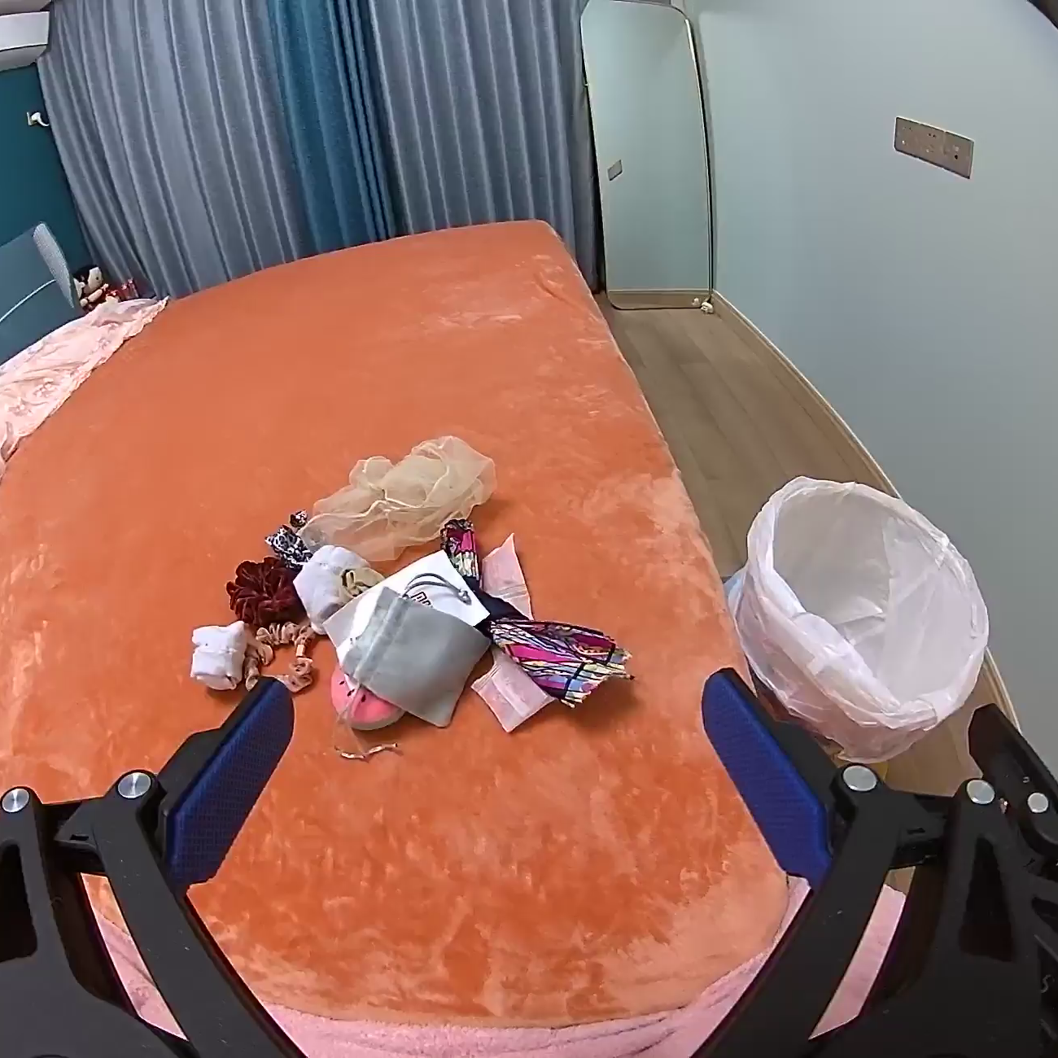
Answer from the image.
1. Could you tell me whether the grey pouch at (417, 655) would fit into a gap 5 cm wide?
nope
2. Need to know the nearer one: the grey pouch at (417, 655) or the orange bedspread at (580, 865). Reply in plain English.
I'd say the orange bedspread.
